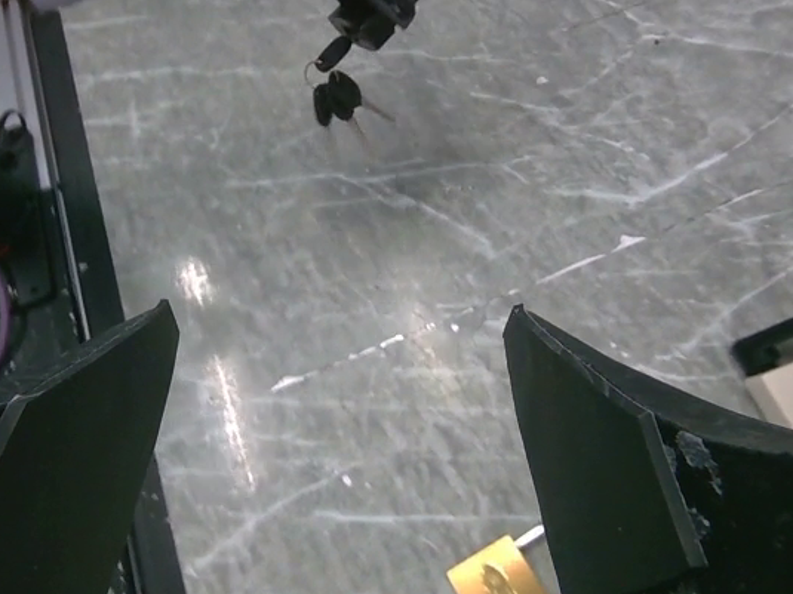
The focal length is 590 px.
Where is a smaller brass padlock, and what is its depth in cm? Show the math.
Location: (494, 579)
Opposite edges: (450, 580), (531, 570)
Size in pixels = √((531 − 450)² + (580 − 570)²) = 82 px
Actual size ≈ 5.3 cm
Depth = focal length × actual size / size in pixels = 590 × 5.3 / 82 = 38.1 cm
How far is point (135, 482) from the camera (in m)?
0.123
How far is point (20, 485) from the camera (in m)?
0.083
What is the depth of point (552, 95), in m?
0.542
